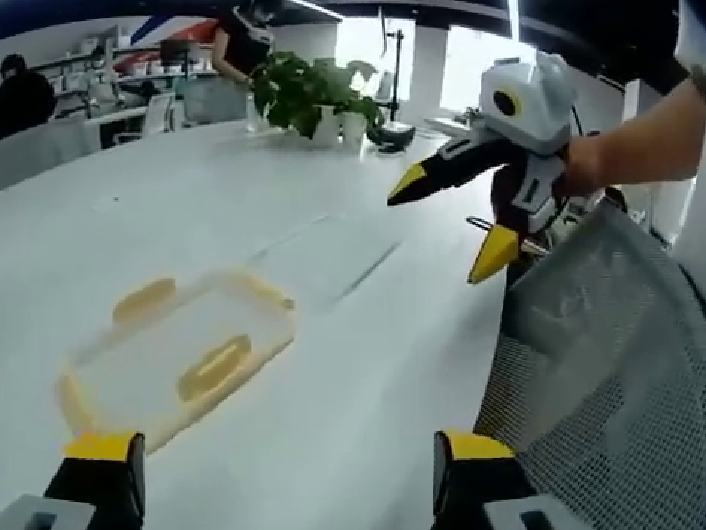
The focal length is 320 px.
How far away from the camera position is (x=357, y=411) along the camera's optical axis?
0.651 ft

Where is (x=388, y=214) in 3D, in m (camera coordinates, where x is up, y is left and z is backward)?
(0.080, -0.057, -0.495)

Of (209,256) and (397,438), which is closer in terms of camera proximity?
(397,438)

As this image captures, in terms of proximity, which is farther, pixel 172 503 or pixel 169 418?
pixel 169 418

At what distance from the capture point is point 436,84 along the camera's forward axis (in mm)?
4738

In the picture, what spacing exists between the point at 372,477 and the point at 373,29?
6.262 m

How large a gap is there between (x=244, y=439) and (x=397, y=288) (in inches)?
8.40

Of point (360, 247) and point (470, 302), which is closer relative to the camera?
point (470, 302)

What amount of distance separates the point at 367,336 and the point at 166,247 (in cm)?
25.6

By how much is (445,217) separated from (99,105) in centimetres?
464.9

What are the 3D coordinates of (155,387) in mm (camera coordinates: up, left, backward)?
(-85, 136, -177)

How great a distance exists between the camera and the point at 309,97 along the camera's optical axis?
0.732 meters

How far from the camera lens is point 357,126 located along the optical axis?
82.3cm

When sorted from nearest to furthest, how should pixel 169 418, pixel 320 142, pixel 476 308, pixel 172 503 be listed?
pixel 172 503
pixel 169 418
pixel 476 308
pixel 320 142

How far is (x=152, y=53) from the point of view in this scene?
11.346 feet

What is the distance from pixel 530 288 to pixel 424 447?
0.811ft

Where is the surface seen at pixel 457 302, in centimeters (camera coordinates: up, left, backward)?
(-3.8, -11.2, -32.4)

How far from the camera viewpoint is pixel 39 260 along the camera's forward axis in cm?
26.1

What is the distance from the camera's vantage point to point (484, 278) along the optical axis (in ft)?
0.758

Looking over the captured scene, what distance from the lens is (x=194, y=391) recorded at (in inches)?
6.47

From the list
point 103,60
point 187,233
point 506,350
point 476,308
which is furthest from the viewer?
point 103,60

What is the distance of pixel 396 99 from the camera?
2.273 m

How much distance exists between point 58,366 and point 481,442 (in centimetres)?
28.9
